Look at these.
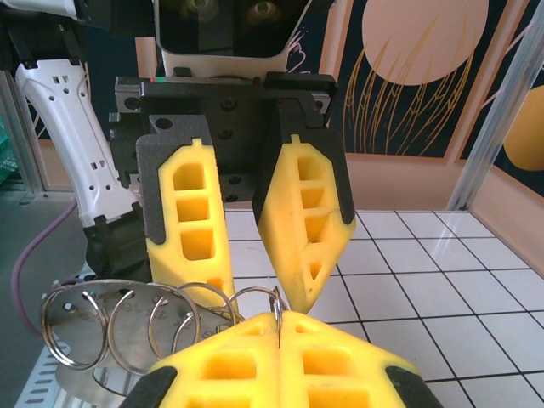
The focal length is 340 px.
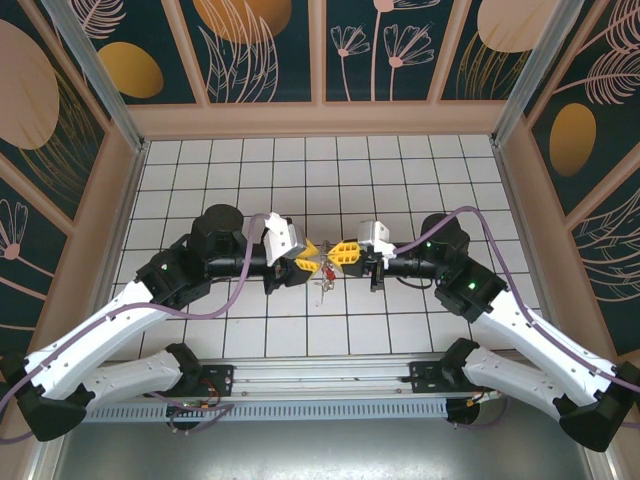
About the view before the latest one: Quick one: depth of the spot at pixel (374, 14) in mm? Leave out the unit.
633
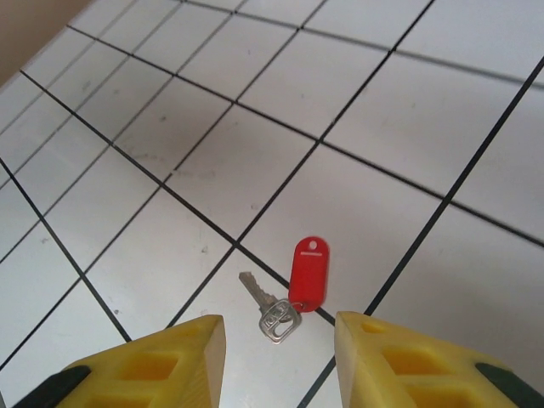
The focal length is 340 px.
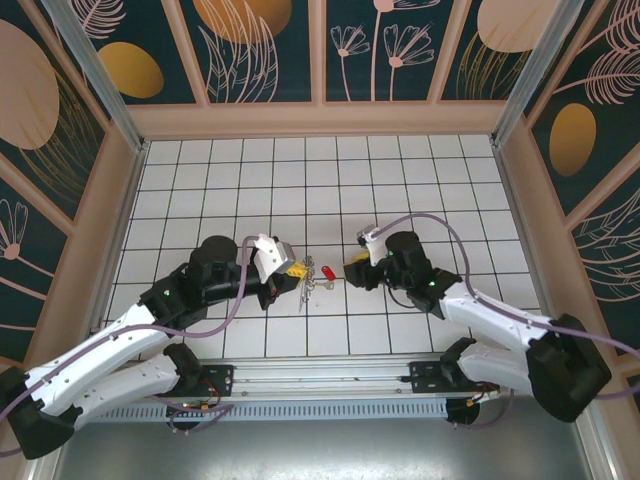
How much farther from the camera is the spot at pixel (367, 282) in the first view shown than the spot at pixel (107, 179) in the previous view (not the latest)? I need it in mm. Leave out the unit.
261
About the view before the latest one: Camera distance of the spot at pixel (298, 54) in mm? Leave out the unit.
310
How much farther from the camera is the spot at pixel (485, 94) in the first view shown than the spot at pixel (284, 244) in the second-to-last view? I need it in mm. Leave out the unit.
517
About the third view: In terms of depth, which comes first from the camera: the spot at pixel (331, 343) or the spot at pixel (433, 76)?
spot at pixel (331, 343)
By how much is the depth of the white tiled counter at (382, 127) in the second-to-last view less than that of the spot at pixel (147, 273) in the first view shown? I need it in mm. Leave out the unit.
221
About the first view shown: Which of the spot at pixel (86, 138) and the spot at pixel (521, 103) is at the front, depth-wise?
spot at pixel (86, 138)
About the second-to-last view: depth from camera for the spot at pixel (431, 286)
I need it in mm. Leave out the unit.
186
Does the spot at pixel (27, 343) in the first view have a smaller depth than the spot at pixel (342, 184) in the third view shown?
No.
